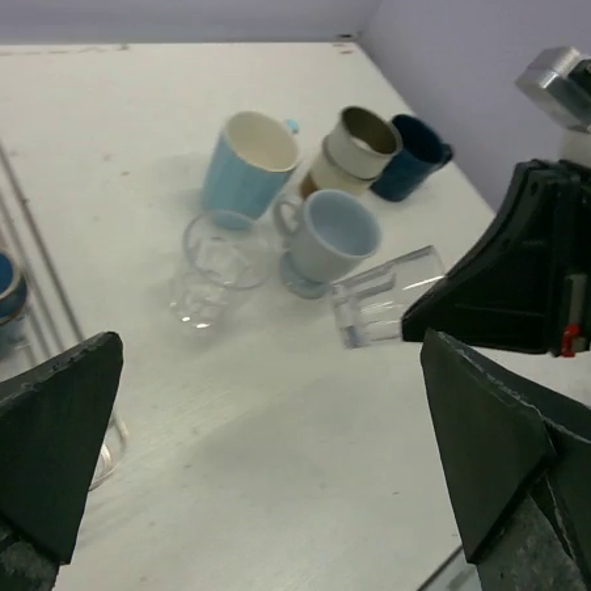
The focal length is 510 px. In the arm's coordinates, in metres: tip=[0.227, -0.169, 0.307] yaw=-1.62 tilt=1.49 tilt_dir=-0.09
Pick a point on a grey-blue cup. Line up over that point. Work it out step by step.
Grey-blue cup: at (326, 247)
Going straight down, the gripper lands at: (122, 539)
Gap right in the picture: about 0.130 m
Gap up in the picture: about 0.246 m
Picture right, in the arm's axes = (cos(yaw), sin(yaw)) = (cos(-1.62), sin(-1.62)) = (-0.049, -0.999)
Picture up, in the arm's axes = (-sin(yaw), cos(yaw)) = (0.999, -0.049)
Move = gap right * picture right + gap up * picture up = 0.130 * (-0.049, -0.999) + 0.246 * (0.999, -0.049) = (0.239, -0.142) m
New position = tip + move = (0.227, -0.169) + (0.239, -0.142) = (0.466, -0.311) m
Length of the move = sqrt(0.239^2 + (-0.142)^2) = 0.278 m
Lined up before the move (within 0.02 m)? 0.278 >= 0.02, so no
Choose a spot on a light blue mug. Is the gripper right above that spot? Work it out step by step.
Light blue mug: at (256, 152)
Going straight down, the gripper lands at: (122, 539)
Gap right in the picture: about 0.055 m
Gap up in the picture: about 0.349 m
Picture right, in the arm's axes = (cos(yaw), sin(yaw)) = (cos(-1.62), sin(-1.62)) = (-0.049, -0.999)
Picture up, in the arm's axes = (-sin(yaw), cos(yaw)) = (0.999, -0.049)
Move = gap right * picture right + gap up * picture up = 0.055 * (-0.049, -0.999) + 0.349 * (0.999, -0.049) = (0.346, -0.072) m
New position = tip + move = (0.227, -0.169) + (0.346, -0.072) = (0.573, -0.241) m
Length of the move = sqrt(0.346^2 + (-0.072)^2) = 0.353 m
Lined up (within 0.02 m)? 0.353 >= 0.02, so no
